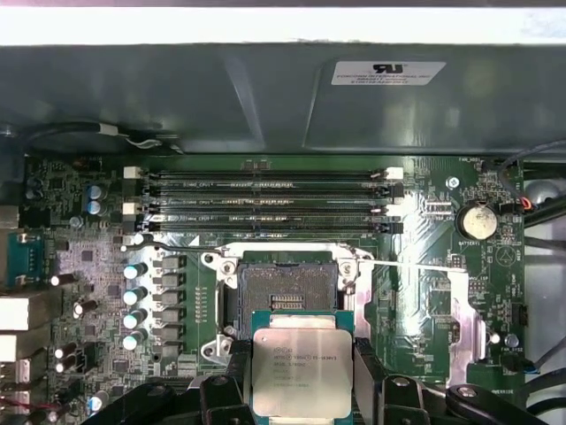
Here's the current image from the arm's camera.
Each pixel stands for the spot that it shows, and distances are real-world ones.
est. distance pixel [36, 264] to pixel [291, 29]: 218 mm
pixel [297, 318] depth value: 155 mm
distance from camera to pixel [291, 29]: 63 mm
